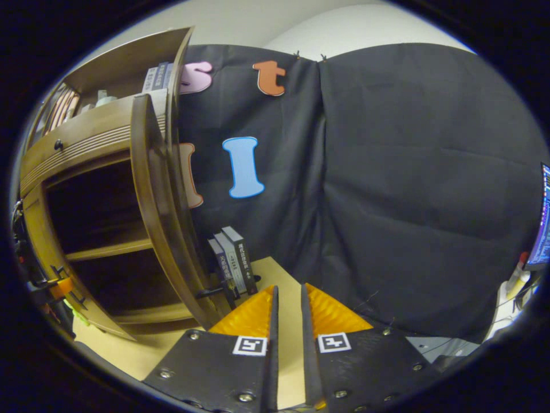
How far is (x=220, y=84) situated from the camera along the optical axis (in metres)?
0.661

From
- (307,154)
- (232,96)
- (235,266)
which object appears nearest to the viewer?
(235,266)

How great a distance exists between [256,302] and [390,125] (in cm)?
79.2

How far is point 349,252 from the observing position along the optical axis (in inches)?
33.47

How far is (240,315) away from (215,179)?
0.710 meters

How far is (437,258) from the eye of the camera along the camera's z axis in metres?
0.451

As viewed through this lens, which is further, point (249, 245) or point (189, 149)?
point (249, 245)

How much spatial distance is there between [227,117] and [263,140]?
209 millimetres

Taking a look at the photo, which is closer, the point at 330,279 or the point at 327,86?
the point at 327,86

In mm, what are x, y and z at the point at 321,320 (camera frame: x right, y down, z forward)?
(25, 73, 82)

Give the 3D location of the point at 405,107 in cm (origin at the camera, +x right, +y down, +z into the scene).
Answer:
(50.1, -44.7, 47.8)

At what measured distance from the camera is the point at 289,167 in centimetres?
85.7

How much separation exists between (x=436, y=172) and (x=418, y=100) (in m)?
0.328

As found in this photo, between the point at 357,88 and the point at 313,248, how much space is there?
3.280 feet

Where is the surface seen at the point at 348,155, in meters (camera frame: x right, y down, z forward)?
(0.340, -0.271, 0.779)

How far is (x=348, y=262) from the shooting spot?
34.51 inches

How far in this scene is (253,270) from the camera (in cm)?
75.6

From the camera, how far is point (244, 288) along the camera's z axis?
571mm

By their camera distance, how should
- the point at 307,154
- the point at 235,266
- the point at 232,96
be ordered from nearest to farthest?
the point at 235,266, the point at 232,96, the point at 307,154

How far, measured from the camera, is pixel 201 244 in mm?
736

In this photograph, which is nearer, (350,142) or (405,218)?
(405,218)

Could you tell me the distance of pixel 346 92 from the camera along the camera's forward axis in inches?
27.64

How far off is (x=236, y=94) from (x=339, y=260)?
1.110 metres
